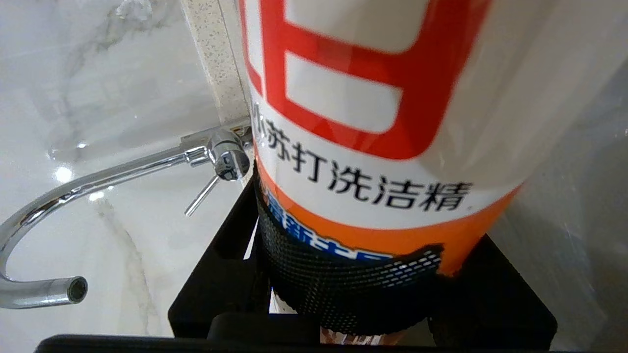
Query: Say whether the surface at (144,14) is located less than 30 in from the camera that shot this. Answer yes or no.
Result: yes
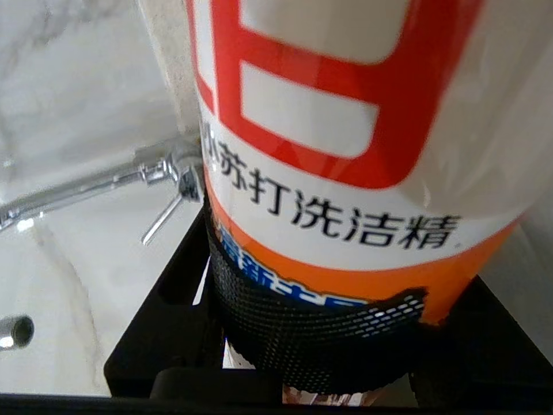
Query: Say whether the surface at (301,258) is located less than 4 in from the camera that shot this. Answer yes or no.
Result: yes
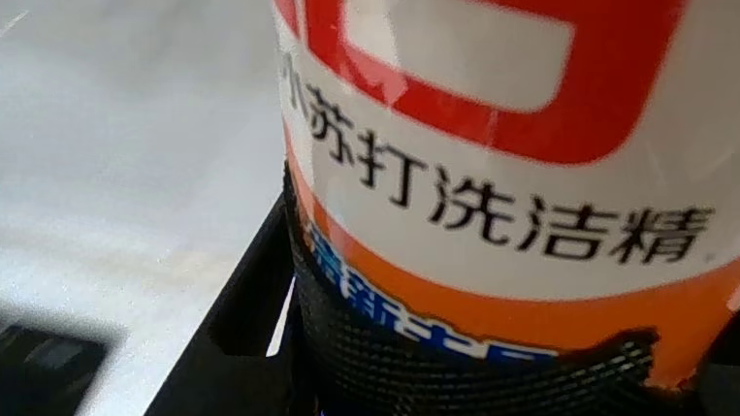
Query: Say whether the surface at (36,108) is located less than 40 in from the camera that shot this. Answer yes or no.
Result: yes
